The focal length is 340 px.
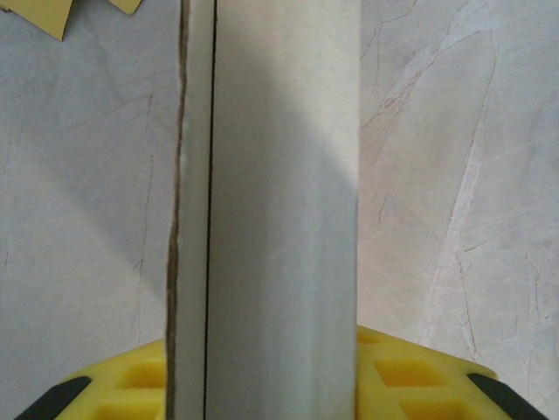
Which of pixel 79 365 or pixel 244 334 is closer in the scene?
pixel 244 334

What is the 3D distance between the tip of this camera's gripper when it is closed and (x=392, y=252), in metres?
0.118

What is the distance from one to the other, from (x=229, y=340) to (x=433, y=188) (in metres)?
0.167

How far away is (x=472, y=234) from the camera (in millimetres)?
190

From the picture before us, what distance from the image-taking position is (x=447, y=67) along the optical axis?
0.198m

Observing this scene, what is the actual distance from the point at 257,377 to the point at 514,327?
186mm

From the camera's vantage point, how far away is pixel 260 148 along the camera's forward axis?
0.061 m

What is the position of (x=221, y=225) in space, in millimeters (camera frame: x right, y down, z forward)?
(-10, 3, 62)

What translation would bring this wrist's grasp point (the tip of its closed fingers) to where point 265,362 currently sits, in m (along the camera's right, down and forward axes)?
(-0.002, -0.008, -0.032)

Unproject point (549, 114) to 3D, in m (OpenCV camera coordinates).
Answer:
(0.157, -0.055, 0.194)

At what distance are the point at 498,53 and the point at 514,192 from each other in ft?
0.266

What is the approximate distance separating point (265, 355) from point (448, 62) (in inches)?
8.07

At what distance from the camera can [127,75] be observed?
20.4 cm

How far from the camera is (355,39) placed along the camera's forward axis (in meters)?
0.060

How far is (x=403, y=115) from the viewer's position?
0.196 m

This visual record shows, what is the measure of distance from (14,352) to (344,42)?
0.773 ft

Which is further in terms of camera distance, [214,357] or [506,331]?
[506,331]

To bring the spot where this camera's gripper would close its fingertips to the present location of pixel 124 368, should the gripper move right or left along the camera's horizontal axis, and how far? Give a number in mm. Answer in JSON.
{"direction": "left", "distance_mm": 30}

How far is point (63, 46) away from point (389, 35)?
0.644 feet

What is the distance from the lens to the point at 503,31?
0.198 meters

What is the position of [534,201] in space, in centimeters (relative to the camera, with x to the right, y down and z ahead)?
(14.5, -0.5, 19.0)

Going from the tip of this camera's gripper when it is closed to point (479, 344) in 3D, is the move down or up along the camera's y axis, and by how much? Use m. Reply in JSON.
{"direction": "down", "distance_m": 0.037}

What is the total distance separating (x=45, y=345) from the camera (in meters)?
0.193

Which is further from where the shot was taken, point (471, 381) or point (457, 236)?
point (457, 236)

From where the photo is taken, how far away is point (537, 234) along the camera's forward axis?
0.189m
